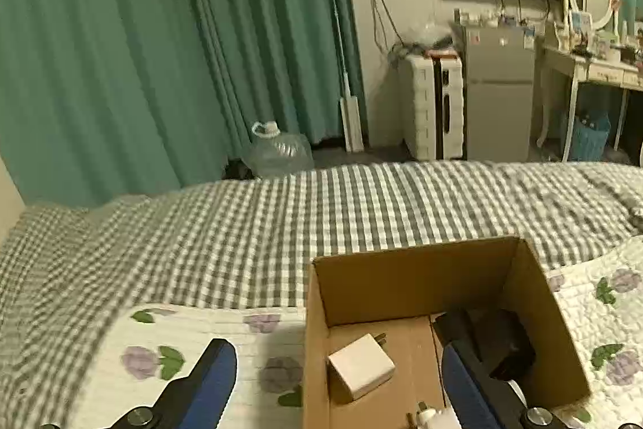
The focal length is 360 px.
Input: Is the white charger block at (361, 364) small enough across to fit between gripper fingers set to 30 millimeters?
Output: No
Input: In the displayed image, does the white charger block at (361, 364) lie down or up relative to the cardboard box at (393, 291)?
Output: Down
